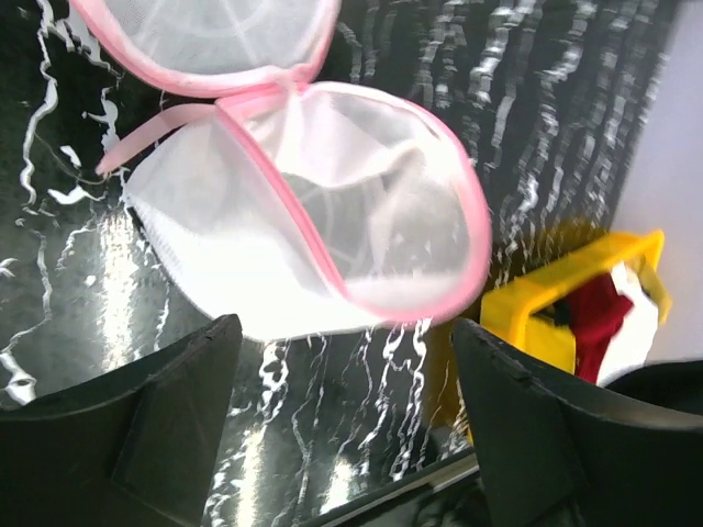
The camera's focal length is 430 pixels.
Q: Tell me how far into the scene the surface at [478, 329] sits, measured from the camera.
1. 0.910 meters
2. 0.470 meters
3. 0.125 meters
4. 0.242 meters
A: 3.
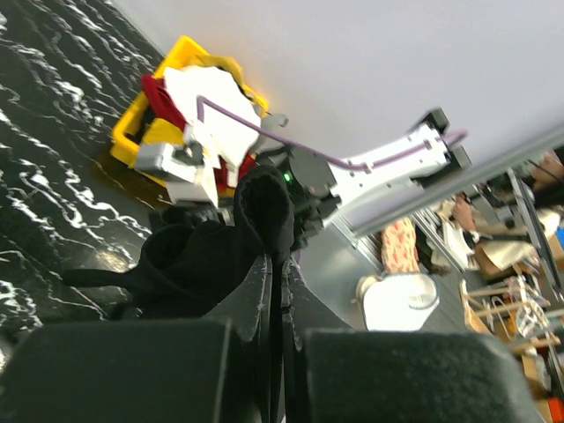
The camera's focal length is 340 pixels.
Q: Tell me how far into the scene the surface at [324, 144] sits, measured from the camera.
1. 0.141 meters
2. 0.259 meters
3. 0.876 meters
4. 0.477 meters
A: 3.
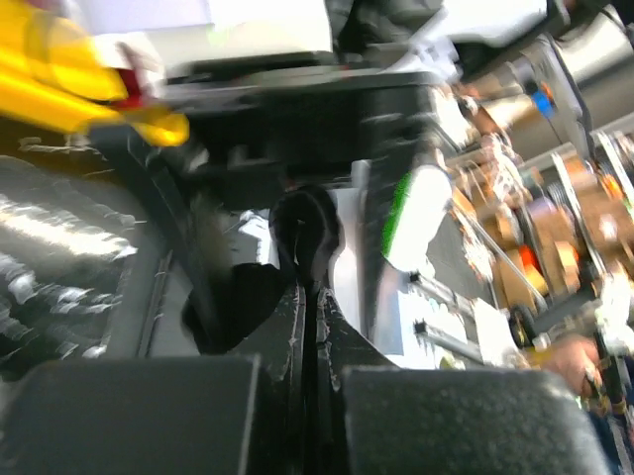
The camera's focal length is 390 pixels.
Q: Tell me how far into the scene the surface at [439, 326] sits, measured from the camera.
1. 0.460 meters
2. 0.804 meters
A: 2.
